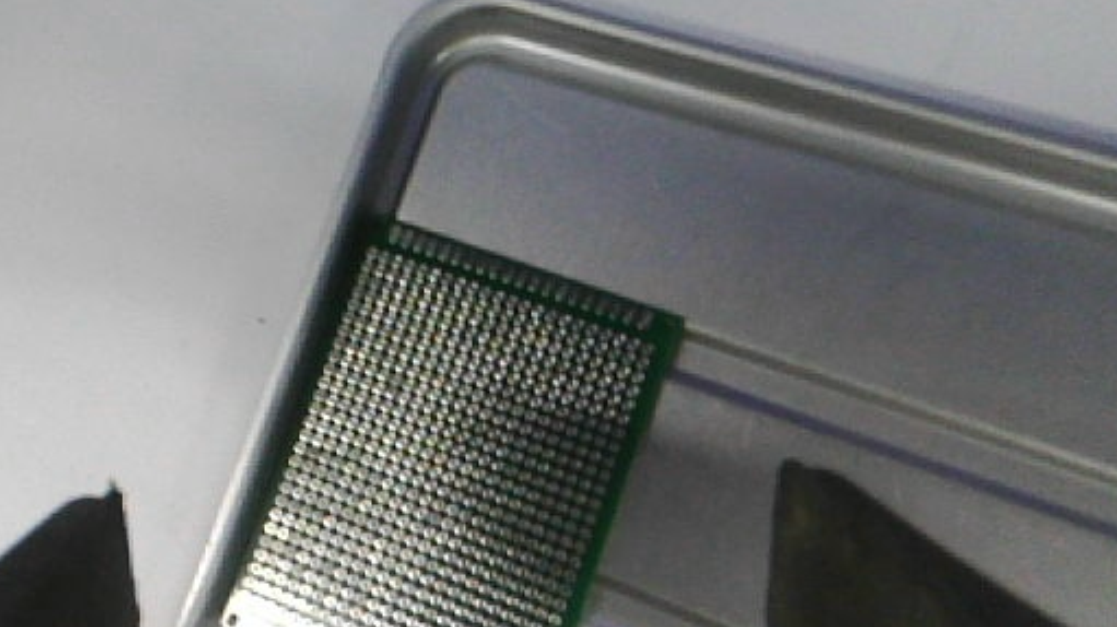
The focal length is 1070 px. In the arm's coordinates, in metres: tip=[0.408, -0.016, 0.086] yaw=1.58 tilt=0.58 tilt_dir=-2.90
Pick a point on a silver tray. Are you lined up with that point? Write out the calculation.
Silver tray: at (897, 271)
Where the gripper would land: (520, 537)
Error right in the image ≈ 0.066 m
Error up in the image ≈ 0.043 m
Image right, in the arm's axes = (cos(yaw), sin(yaw)) = (cos(1.58), sin(1.58)) = (-0.009, 1.000)
Image up, in the arm's axes = (-sin(yaw), cos(yaw)) = (-1.000, -0.009)
Move = error right × image right + error up × image up = 0.066 × (-0.009, 1.000) + 0.043 × (-1.000, -0.009) = (-0.044, 0.066) m
Goal = tip + move = (0.408, -0.016) + (-0.044, 0.066) = (0.364, 0.050) m
Distance to move = √((-0.044)² + 0.066²) = 0.079 m
Lined up (within 0.02 m)? 0.079 ≥ 0.02, so no
